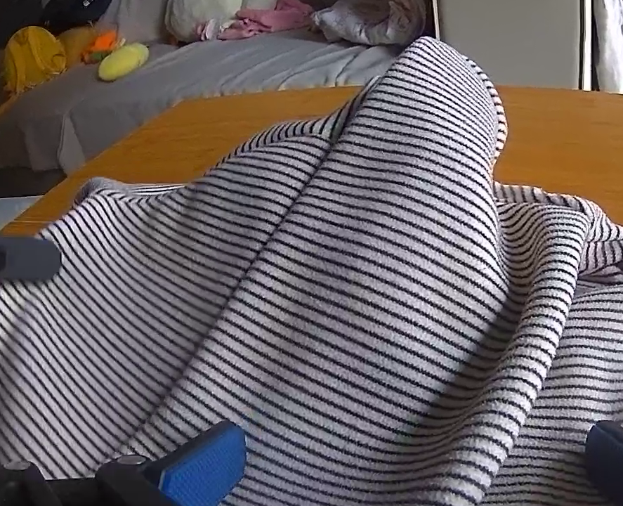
Between pixel (507,250) and pixel (618,459), what's closest to the camera? -> Between pixel (507,250) and pixel (618,459), the one that comes first in depth is pixel (618,459).
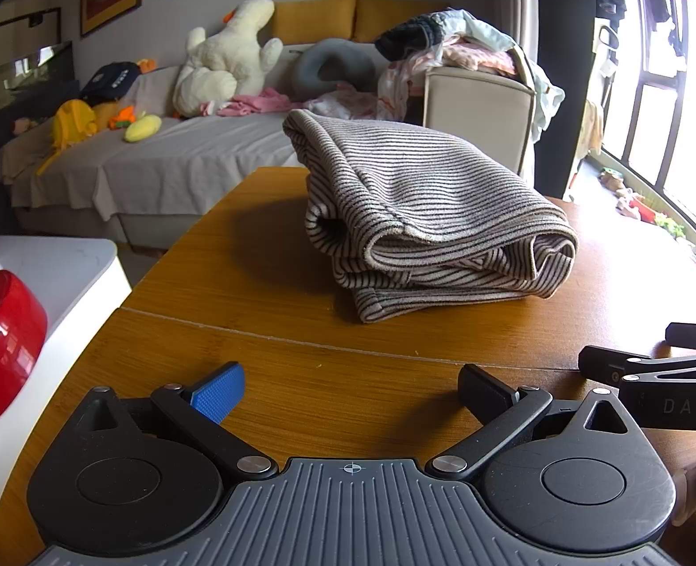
Between pixel (557,417) and pixel (406,82), what's closest to the camera? -> Between pixel (557,417) and pixel (406,82), the one that comes first in depth is pixel (557,417).
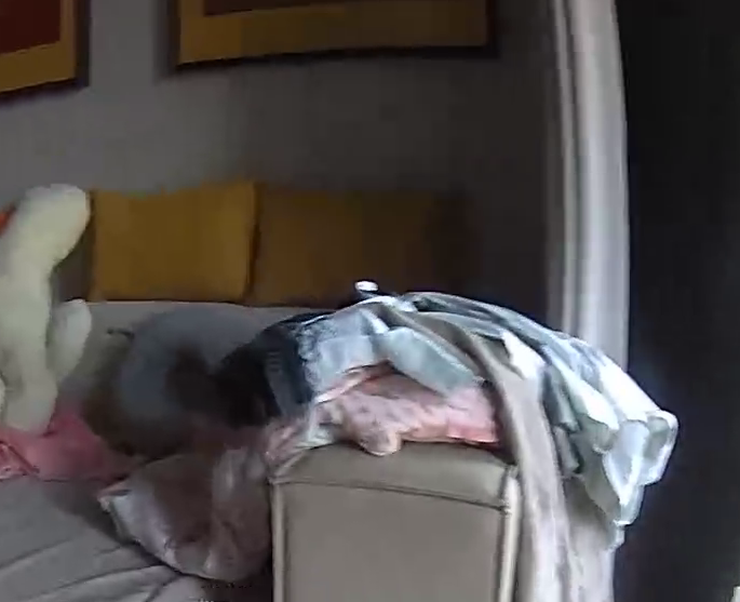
Between pixel (251,407) and pixel (103,55), what's closest to the camera? -> Between pixel (251,407) and pixel (103,55), the one that comes first in depth is pixel (251,407).
